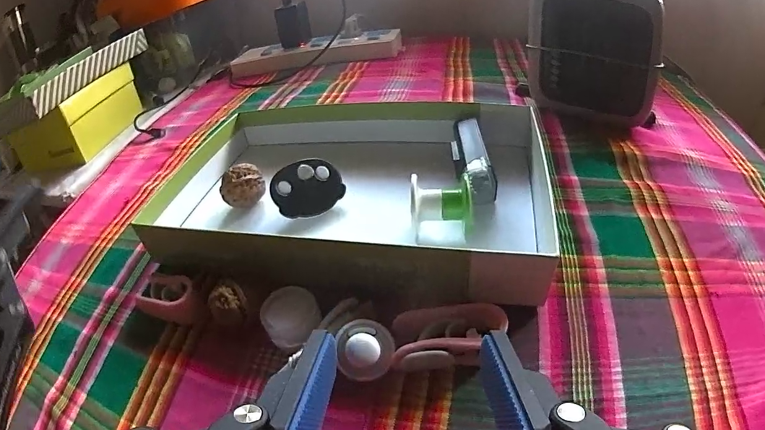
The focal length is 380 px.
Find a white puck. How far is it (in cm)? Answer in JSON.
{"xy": [291, 315], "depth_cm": 16.2}
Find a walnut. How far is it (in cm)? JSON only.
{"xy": [242, 185], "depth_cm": 23.1}
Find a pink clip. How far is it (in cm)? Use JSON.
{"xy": [166, 296], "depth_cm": 18.1}
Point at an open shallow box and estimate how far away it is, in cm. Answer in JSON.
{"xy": [345, 262], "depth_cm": 17.2}
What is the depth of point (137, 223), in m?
0.191
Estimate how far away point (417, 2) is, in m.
0.534
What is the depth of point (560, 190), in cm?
23.4
